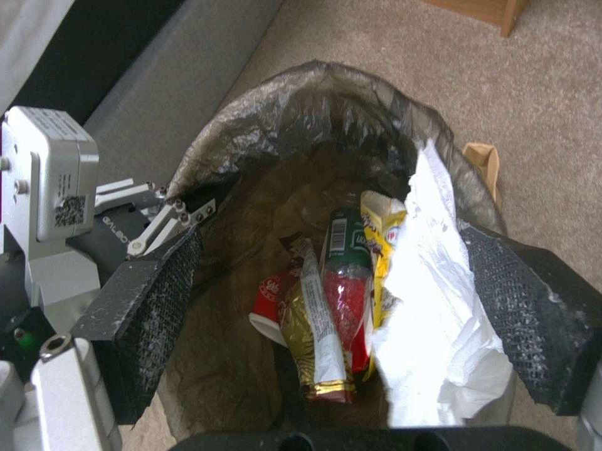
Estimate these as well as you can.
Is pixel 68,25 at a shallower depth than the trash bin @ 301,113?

no

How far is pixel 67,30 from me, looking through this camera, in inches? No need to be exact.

20 inches from the camera.

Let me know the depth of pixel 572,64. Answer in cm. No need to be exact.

I'd say 49 centimetres.

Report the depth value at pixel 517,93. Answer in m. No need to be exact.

0.51 metres.

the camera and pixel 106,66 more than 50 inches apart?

no

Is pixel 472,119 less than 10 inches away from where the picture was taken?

no

